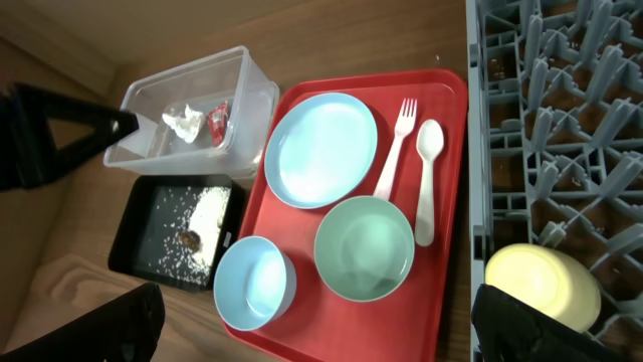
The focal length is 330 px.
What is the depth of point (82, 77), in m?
0.88
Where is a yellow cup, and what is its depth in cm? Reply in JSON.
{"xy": [544, 287], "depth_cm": 23.0}
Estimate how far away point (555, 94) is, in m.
0.36
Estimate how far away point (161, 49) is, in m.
0.86
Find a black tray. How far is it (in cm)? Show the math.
Position in the image: (151, 236)
Edge pixels: (163, 284), (191, 176)
Span in the image = √((191 - 163)² + (284 - 176)²) = 112 px
Actual span ≈ 19.4 cm
Distance = focal length · actual span / span in the image = 330 · 19.4 / 112 = 57.2 cm
